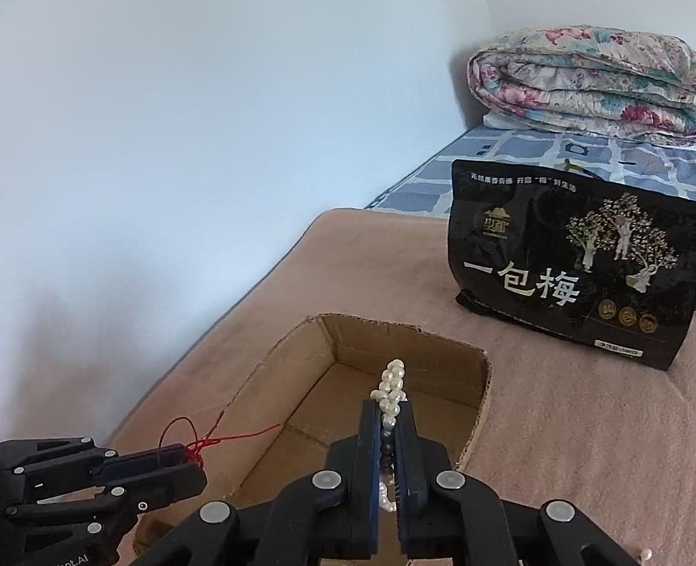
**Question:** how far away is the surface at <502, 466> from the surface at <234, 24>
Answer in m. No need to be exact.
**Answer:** 0.60 m.

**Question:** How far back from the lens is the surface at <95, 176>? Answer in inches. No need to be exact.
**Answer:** 13 in.

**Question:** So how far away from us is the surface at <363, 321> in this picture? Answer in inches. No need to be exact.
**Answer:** 12 in.

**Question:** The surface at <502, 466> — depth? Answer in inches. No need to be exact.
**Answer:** 8 in.

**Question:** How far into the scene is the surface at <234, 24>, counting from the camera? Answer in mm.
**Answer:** 395 mm.

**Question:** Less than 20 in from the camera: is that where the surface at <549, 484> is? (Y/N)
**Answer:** Y.

